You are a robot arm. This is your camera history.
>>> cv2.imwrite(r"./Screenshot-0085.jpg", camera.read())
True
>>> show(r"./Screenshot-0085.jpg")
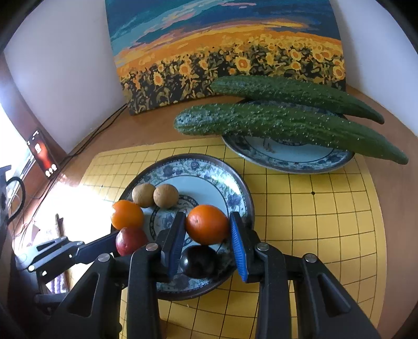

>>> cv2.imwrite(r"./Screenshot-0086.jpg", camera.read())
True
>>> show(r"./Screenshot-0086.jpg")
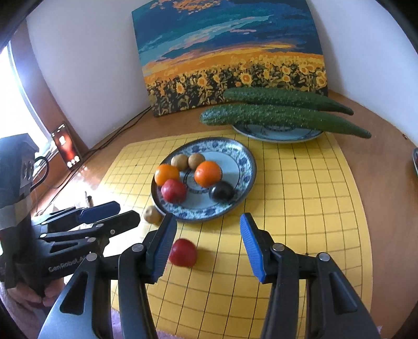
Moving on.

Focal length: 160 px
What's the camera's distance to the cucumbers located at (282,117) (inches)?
From the lens, the cucumbers located at (282,117) is about 8.0 inches away.
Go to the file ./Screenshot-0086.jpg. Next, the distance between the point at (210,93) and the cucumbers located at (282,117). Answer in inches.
From the point at (210,93) to the cucumbers located at (282,117) it is 9.3 inches.
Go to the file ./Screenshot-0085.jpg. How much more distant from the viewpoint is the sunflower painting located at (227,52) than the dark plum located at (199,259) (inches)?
The difference in camera distance, the sunflower painting located at (227,52) minus the dark plum located at (199,259), is 5.4 inches.
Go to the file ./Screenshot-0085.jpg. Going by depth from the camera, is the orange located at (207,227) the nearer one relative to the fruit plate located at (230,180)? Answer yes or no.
Yes.
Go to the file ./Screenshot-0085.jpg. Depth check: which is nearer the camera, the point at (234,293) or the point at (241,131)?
Looking at the point at (234,293) and the point at (241,131), the camera sits closer to the point at (234,293).
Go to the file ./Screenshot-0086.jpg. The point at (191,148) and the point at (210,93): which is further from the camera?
Of the two, the point at (191,148) and the point at (210,93), the farther is the point at (210,93).
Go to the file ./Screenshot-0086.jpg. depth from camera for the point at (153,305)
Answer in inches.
The z-distance from the camera to the point at (153,305) is 4.8 inches.
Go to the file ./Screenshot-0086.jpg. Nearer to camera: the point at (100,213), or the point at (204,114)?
Of the point at (204,114) and the point at (100,213), the one nearer the lens is the point at (100,213).
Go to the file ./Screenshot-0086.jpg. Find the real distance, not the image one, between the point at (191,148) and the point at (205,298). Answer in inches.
The Euclidean distance from the point at (191,148) to the point at (205,298) measures 8.7 inches.
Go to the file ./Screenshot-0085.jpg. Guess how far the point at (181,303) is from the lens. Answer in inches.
In camera coordinates, the point at (181,303) has a depth of 4.0 inches.
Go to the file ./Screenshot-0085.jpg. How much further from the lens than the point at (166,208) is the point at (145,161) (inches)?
The range offset of the point at (145,161) beyond the point at (166,208) is 2.5 inches.
